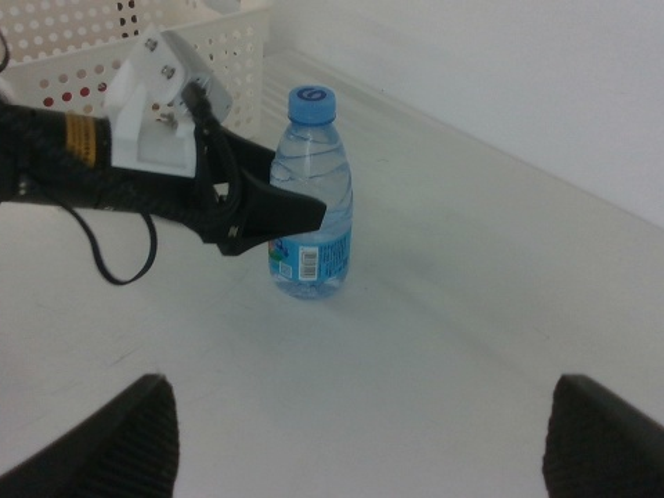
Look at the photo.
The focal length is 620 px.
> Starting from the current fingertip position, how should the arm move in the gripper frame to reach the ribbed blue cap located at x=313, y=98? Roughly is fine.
2 centimeters left; 2 centimeters up; 32 centimeters forward.
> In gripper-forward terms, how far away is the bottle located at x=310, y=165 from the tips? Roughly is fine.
32 centimeters.
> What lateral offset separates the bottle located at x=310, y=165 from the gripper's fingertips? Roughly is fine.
2 centimeters left.
